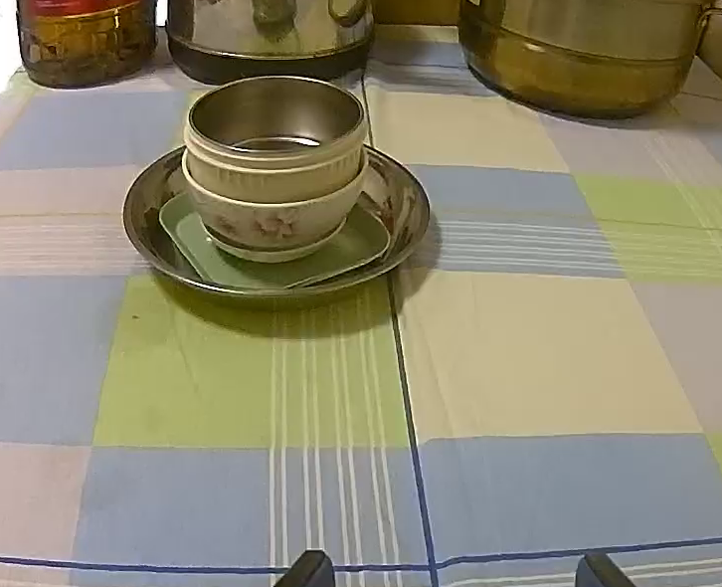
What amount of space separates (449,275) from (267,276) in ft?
0.408

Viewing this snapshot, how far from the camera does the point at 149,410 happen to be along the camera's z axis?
1.332 ft

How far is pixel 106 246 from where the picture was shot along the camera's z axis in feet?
1.715

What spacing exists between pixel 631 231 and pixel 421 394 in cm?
25.5

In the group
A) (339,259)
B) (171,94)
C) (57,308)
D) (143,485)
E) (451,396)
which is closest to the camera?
(143,485)

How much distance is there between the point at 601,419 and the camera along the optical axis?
1.352 ft

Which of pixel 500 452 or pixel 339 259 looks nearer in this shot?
pixel 500 452

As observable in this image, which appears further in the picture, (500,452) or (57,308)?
(57,308)

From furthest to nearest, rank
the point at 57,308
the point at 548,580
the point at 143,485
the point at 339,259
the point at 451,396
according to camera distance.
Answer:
the point at 339,259, the point at 57,308, the point at 451,396, the point at 143,485, the point at 548,580

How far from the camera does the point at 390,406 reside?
0.420m

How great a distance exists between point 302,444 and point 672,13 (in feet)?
1.764

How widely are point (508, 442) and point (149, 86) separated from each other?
0.540 meters

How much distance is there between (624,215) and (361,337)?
263 mm

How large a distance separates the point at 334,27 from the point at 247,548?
21.50 inches

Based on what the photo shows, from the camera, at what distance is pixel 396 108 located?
0.709 metres

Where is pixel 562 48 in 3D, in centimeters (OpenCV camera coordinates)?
(18.5, -23.9, 66.8)

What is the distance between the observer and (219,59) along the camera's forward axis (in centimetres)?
71.9

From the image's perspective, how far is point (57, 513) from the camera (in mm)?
349

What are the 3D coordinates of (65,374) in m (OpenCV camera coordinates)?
(-0.180, 0.044, 0.424)

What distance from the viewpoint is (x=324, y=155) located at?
1.466ft

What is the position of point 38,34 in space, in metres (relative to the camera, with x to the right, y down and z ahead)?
(-0.339, -0.275, 0.690)

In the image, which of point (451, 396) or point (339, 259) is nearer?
point (451, 396)

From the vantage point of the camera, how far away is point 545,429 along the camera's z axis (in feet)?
1.331
